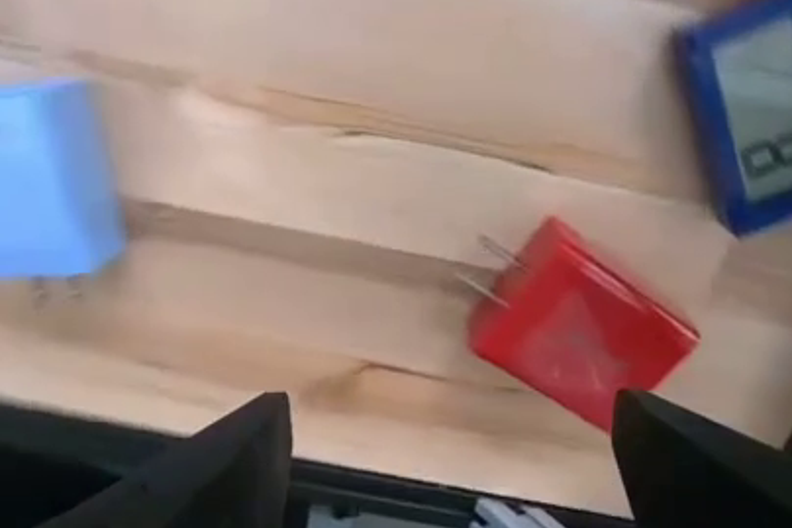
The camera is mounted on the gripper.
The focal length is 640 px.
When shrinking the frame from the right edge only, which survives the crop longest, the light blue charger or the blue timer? the light blue charger
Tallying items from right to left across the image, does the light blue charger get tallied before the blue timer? no
